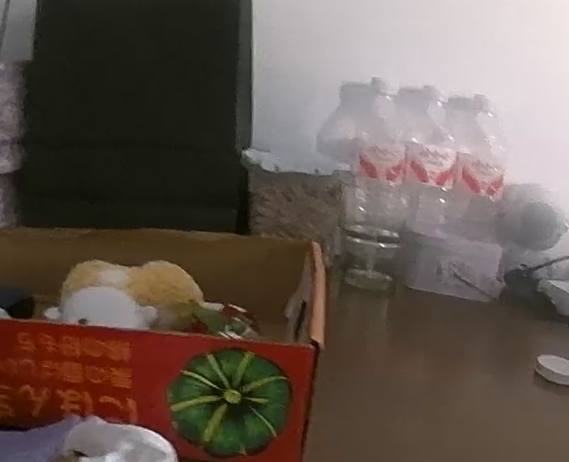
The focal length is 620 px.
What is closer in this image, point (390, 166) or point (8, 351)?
point (8, 351)

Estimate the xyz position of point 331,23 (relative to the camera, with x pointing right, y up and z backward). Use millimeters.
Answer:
(65, 265, -757)

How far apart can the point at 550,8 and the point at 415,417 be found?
60.4cm

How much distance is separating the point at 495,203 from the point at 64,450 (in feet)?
2.031

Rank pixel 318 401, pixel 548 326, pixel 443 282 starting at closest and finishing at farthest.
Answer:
pixel 318 401 → pixel 548 326 → pixel 443 282

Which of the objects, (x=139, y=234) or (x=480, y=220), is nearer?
(x=139, y=234)

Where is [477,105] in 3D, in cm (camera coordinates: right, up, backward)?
(23.8, 16.5, -73.8)

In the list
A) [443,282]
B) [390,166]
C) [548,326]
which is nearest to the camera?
[548,326]

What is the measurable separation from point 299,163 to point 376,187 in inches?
3.92

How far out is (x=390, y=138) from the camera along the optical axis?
29.30 inches

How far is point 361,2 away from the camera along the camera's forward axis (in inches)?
29.43

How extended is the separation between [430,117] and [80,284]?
496mm

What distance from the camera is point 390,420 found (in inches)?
14.60

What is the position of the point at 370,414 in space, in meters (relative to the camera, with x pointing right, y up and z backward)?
(0.056, -0.113, -0.378)

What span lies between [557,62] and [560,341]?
38.1cm

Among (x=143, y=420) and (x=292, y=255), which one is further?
(x=292, y=255)

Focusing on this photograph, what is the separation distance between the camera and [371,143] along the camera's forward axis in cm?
74.1

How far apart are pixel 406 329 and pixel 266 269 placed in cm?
13.7

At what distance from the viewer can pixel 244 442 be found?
295 millimetres

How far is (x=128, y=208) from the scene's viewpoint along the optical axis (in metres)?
0.701

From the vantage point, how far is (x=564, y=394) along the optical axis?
442 mm

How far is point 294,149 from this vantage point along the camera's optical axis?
2.620 feet

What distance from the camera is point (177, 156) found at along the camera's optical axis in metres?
0.685
